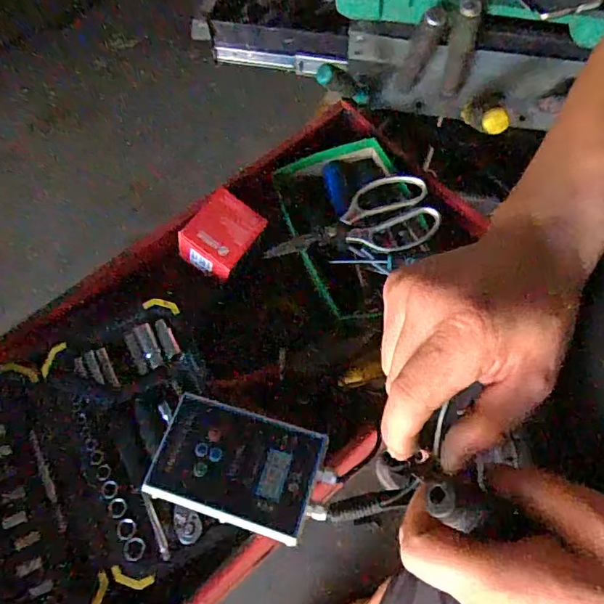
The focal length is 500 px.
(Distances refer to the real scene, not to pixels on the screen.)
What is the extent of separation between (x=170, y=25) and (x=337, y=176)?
0.375 meters

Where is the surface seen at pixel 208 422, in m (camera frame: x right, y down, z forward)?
(-0.086, 0.111, 0.461)

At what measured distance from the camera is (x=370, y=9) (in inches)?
24.36

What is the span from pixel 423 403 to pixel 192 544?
33.9cm

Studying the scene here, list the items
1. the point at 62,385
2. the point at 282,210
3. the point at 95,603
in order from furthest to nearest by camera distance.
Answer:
the point at 282,210, the point at 62,385, the point at 95,603

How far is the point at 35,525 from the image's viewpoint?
46.4cm

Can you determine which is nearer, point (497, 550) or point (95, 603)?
point (497, 550)

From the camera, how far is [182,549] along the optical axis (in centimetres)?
46.2

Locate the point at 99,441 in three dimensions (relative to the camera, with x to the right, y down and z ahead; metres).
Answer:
(-0.200, 0.138, 0.493)

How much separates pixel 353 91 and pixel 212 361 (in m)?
0.394

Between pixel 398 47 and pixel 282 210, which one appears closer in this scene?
pixel 282 210

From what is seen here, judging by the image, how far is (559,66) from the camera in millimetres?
622

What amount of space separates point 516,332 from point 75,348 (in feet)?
1.500

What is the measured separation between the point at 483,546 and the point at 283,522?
24.2 cm

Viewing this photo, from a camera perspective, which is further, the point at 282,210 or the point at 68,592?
the point at 282,210

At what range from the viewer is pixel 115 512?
473 millimetres

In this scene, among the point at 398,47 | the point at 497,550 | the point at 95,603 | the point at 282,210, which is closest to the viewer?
the point at 497,550

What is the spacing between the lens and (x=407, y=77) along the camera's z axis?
2.114ft

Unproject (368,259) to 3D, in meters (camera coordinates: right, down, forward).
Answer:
(0.077, -0.049, 0.581)

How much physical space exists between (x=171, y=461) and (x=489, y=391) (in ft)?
1.010

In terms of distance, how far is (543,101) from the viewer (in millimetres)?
636

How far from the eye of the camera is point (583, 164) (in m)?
0.263

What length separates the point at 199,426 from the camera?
0.460 metres
